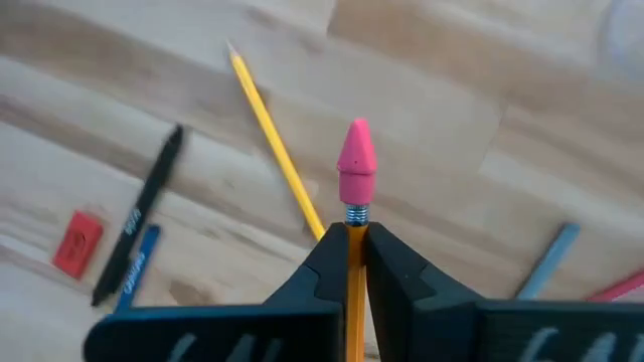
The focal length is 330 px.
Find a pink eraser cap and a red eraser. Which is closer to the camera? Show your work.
Pink eraser cap: pixel (358, 160), depth ≈ 9.5 cm
Red eraser: pixel (77, 241), depth ≈ 23.4 cm
Depths: 9.5 < 23.4
Closer to the camera: pink eraser cap
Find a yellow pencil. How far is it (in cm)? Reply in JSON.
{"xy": [272, 131], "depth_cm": 20.9}
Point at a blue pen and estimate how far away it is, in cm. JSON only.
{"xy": [136, 266], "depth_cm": 22.9}
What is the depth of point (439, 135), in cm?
20.5
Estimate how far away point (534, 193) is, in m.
0.203
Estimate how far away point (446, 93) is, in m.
0.202
